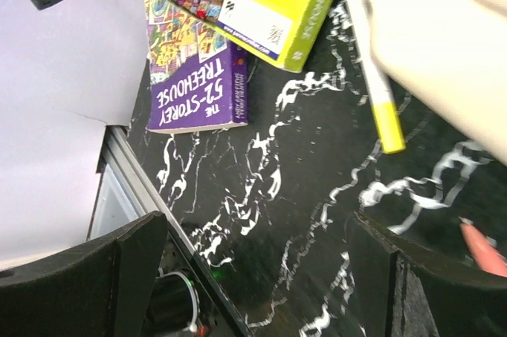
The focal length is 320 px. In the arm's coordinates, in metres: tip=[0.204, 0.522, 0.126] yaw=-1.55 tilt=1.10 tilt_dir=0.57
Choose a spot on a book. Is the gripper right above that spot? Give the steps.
Book: pixel (197, 59)
Spot straight below the gripper: (363, 205)
Gap right in the image: about -0.156 m
Gap up in the image: about 0.133 m
Image right, in the arm's axes = (cos(yaw), sin(yaw)) = (cos(-1.55), sin(-1.55)) = (0.021, -1.000)
Image up, in the arm's axes = (-sin(yaw), cos(yaw)) = (1.000, 0.021)
Move = gap right * image right + gap up * image up = -0.156 * (0.021, -1.000) + 0.133 * (1.000, 0.021) = (0.130, 0.159) m
New position = tip + move = (0.204, 0.522) + (0.130, 0.159) = (0.334, 0.681) m
Distance to move = sqrt(0.130^2 + 0.159^2) = 0.205 m
Lined up (within 0.02 m)? 0.205 >= 0.02, so no
